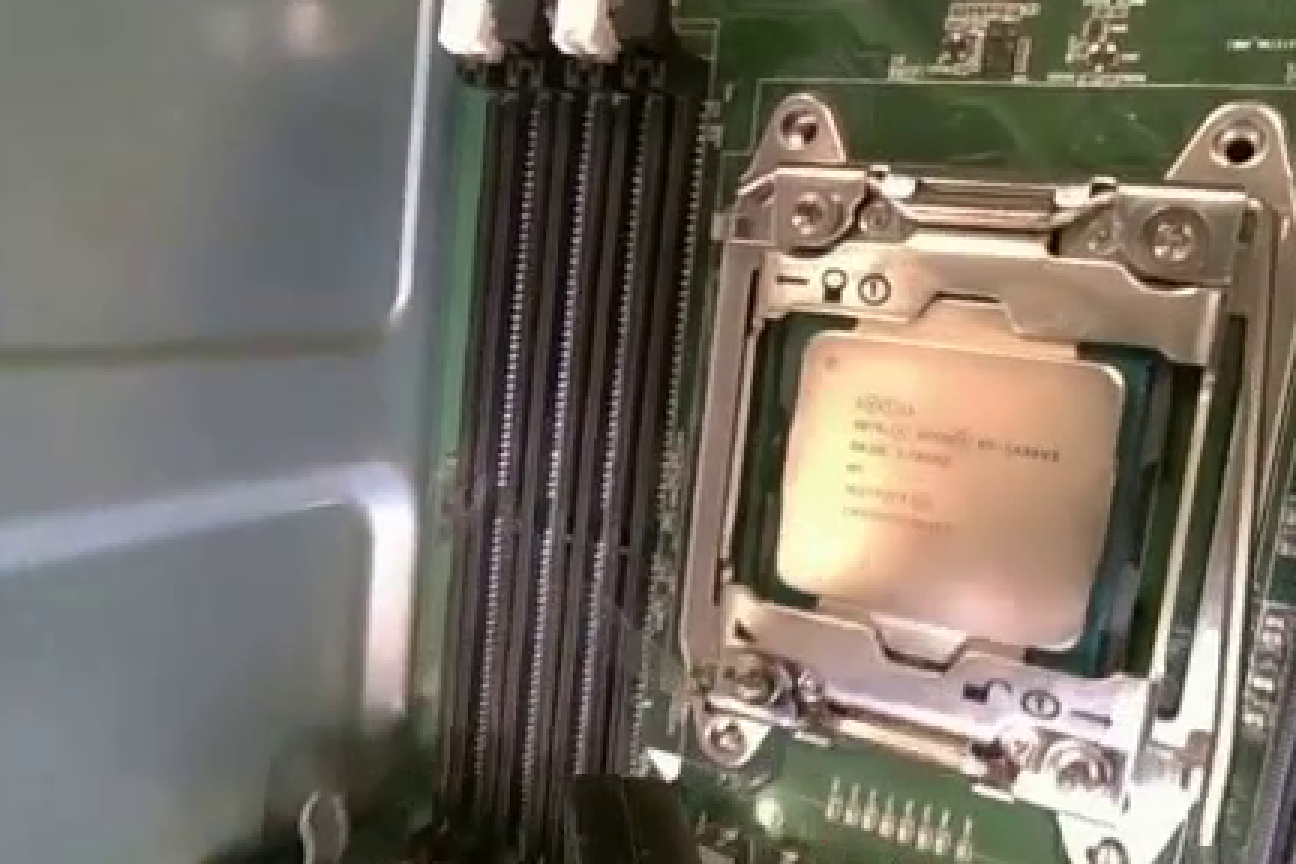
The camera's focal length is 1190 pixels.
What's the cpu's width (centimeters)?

4.2 cm

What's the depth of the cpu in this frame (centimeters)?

15.8 cm

